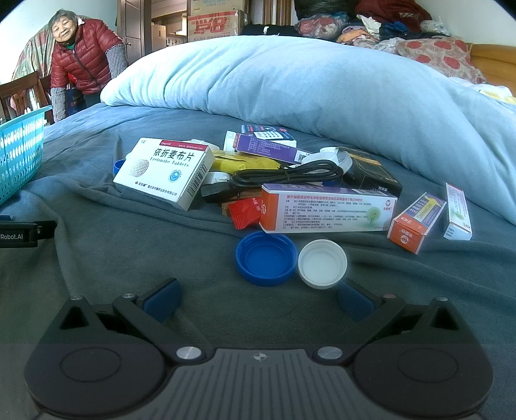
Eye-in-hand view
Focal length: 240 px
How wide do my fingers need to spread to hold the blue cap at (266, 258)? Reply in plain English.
The estimated width of the blue cap at (266, 258) is 38 millimeters.
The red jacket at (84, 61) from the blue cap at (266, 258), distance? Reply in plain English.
Taking depth into account, the red jacket and the blue cap at (266, 258) are 1806 millimeters apart.
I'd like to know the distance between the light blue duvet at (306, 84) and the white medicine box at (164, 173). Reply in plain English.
In the real scene, the light blue duvet and the white medicine box at (164, 173) are separated by 275 millimeters, point to point.
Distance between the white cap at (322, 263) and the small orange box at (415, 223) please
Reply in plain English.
Taking depth into account, the white cap at (322, 263) and the small orange box at (415, 223) are 89 millimeters apart.
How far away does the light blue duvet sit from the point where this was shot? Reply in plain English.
The light blue duvet is at a depth of 330 millimeters.
